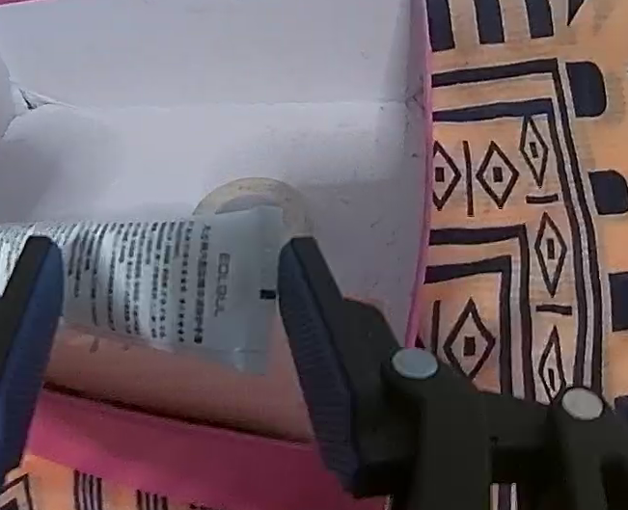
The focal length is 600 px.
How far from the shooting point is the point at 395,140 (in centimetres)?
32.2

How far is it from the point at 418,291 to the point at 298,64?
21.4 cm

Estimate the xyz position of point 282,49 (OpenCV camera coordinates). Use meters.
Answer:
(-0.016, -0.115, 0.321)

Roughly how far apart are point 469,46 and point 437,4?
3.1cm

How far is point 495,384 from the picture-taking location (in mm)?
232

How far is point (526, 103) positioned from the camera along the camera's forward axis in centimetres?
31.8

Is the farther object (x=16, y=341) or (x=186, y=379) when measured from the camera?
(x=186, y=379)

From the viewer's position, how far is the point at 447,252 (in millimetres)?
284

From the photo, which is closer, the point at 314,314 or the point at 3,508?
the point at 314,314

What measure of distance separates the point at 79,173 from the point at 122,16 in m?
0.101

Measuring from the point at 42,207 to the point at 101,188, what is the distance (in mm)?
38

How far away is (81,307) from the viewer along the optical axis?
0.132 m

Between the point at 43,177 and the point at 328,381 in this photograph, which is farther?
the point at 43,177

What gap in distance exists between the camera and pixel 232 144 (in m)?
0.341

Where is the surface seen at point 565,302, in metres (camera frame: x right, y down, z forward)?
(0.115, 0.027, 0.254)

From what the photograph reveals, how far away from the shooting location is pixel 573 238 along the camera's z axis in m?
0.273

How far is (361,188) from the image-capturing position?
308 mm

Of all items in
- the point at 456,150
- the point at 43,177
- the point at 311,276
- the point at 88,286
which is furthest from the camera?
the point at 43,177

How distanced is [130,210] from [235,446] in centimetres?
21.5

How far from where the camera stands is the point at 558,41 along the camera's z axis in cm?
30.1

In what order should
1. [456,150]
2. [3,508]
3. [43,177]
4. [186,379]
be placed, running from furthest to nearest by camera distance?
[43,177] → [456,150] → [3,508] → [186,379]

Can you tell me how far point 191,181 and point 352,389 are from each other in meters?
0.262

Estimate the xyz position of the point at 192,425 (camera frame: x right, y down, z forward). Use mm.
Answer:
(-25, 40, 130)
